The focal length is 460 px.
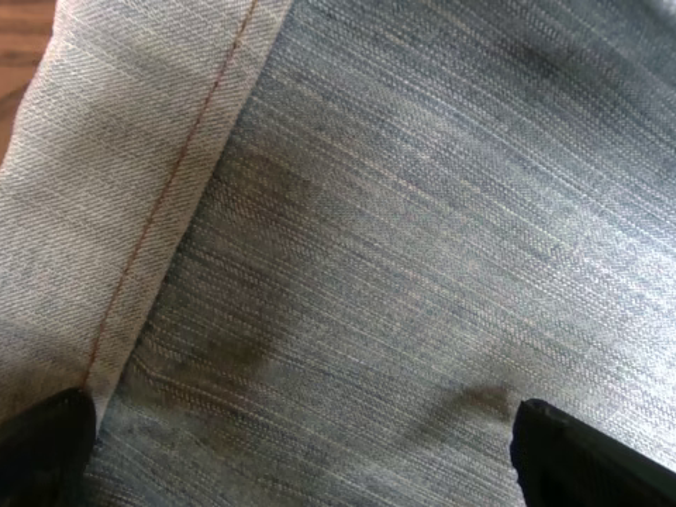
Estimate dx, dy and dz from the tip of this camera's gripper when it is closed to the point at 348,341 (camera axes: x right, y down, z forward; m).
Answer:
(0.010, -0.014, 0.010)

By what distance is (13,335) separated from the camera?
96mm

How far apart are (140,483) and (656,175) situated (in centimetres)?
13.8

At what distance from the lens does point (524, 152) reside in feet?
0.337

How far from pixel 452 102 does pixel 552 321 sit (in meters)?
0.055

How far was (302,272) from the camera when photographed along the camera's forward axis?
3.98 inches

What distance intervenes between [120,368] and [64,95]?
0.196ft

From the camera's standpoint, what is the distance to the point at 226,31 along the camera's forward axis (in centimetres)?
9.2

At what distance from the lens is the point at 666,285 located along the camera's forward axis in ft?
0.364

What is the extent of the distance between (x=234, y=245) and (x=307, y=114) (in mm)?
32

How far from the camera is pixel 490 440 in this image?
0.368 ft

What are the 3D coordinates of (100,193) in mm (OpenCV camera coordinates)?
(-51, -13, 94)

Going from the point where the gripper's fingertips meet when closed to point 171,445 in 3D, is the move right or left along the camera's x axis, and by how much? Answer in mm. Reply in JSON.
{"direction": "left", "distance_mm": 31}

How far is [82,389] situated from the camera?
99 mm

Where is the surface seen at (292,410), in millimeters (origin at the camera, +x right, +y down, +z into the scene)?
(-11, 37, 106)

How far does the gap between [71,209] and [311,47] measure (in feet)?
0.202

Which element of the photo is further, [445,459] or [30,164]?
[445,459]

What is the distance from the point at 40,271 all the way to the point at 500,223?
102 millimetres

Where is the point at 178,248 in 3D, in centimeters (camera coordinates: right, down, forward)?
(-3.5, -0.1, 9.7)

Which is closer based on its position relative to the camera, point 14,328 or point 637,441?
point 14,328

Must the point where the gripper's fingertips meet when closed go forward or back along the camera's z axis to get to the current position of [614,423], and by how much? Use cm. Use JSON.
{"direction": "forward", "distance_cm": 2.0}

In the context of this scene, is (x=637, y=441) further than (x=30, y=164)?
Yes

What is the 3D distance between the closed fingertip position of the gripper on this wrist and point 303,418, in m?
0.012

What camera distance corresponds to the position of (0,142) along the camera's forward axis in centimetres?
9.0

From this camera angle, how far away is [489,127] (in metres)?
0.101
